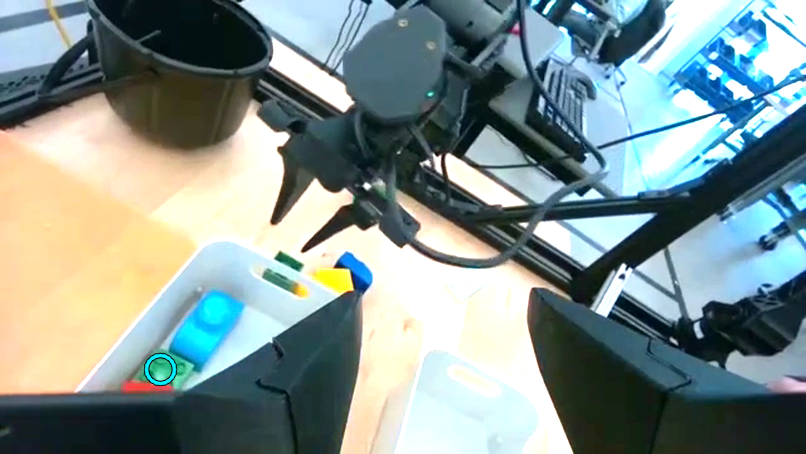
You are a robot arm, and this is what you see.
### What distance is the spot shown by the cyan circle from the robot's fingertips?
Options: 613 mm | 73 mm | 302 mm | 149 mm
302 mm

